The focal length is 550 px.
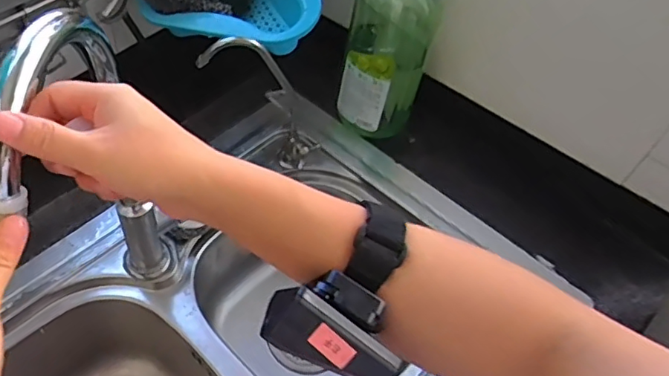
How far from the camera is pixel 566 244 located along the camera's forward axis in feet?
2.766

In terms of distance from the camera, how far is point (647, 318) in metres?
0.721

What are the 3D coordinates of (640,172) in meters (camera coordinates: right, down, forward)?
(0.354, -0.019, 0.743)

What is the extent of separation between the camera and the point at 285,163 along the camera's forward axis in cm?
79.6

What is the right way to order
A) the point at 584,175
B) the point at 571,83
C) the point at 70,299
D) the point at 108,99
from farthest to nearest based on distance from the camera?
the point at 571,83 > the point at 584,175 > the point at 70,299 > the point at 108,99

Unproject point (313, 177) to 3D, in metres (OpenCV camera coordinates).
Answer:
(-0.036, -0.015, 0.811)

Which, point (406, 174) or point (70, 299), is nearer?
point (70, 299)

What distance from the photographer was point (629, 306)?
752 millimetres

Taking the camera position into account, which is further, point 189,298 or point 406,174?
point 406,174

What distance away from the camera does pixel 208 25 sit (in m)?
0.665

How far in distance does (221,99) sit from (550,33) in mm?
479

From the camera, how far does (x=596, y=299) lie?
74.6cm

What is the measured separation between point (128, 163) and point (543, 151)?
652 mm

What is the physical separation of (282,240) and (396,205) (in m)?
0.491

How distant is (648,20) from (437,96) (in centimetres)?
25.5

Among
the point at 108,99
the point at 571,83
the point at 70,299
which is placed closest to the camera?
the point at 108,99

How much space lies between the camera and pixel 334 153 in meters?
0.830

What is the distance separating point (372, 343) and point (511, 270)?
0.297ft

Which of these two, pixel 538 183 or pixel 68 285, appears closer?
pixel 68 285

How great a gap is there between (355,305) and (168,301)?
476 mm

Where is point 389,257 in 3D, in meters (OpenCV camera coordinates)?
(0.026, 0.037, 0.305)

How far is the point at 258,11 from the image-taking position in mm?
738

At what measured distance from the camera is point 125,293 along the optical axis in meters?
0.648
